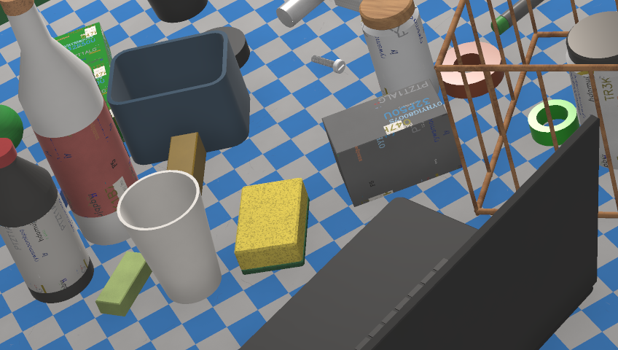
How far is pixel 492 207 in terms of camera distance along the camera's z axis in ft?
5.924

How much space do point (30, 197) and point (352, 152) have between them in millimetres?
314

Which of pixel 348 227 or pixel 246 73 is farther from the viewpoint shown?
pixel 246 73

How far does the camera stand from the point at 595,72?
5.636 feet

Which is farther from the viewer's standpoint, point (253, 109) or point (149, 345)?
point (253, 109)

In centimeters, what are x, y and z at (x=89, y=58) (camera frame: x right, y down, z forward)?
(-24.8, -13.1, 210.3)

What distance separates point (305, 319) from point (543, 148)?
0.305m

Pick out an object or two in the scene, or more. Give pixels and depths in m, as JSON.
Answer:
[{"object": "sponge", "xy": [272, 226], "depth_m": 1.820}, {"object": "bottle", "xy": [71, 126], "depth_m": 1.810}]

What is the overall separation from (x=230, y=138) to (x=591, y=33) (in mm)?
429

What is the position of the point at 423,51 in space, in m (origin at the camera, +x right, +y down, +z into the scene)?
(0.117, -0.126, 1.904)

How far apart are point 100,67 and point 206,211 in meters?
0.266

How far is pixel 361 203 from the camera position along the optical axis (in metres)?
1.856

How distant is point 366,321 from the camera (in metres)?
1.719

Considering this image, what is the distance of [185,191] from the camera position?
5.899 feet

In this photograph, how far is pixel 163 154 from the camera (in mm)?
1985

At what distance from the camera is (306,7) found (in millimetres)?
2104

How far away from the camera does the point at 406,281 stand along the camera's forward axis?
5.723 ft

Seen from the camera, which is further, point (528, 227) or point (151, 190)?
point (151, 190)
